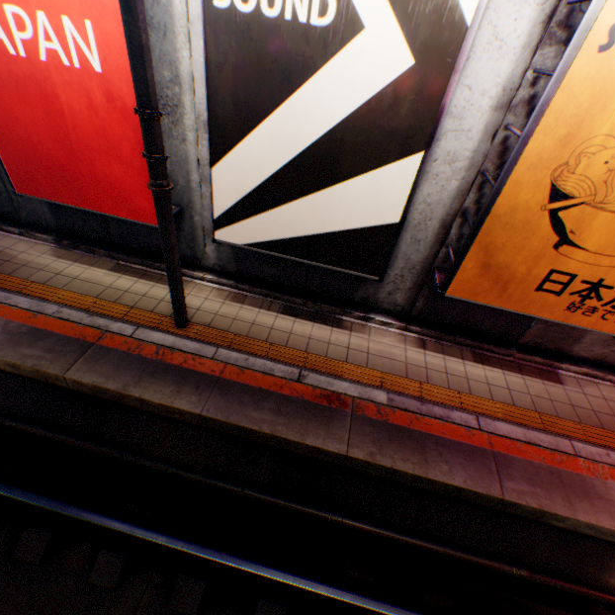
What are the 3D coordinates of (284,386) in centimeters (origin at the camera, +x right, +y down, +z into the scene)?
(-35, 118, 475)

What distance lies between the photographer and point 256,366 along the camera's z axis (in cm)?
493

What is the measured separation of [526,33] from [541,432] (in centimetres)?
513

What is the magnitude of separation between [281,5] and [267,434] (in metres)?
4.81

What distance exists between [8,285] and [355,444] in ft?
20.8

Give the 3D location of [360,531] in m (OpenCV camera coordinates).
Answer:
(0.78, 3.33, 4.71)

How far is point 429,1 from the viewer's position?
9.46 feet

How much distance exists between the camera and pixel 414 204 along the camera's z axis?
4.68m

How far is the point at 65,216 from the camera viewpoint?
20.1ft

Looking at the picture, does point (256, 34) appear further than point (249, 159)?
No

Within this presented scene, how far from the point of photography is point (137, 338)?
16.4ft

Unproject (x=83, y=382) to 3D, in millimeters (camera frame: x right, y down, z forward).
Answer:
(-3112, 1041, 4367)

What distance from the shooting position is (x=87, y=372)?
4.44m

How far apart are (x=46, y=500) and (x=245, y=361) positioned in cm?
299

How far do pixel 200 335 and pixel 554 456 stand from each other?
5573mm

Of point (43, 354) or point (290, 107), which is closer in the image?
point (290, 107)

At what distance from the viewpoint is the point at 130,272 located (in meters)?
6.17

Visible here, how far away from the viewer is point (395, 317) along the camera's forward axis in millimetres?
6064

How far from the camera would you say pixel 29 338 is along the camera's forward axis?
4.71m

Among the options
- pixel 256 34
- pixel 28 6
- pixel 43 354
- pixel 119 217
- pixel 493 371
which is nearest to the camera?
pixel 256 34

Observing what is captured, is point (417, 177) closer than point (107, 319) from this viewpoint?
Yes

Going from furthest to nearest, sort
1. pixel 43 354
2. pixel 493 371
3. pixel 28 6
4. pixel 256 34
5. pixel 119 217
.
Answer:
pixel 493 371 > pixel 119 217 > pixel 43 354 > pixel 28 6 > pixel 256 34

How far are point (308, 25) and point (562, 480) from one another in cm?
626
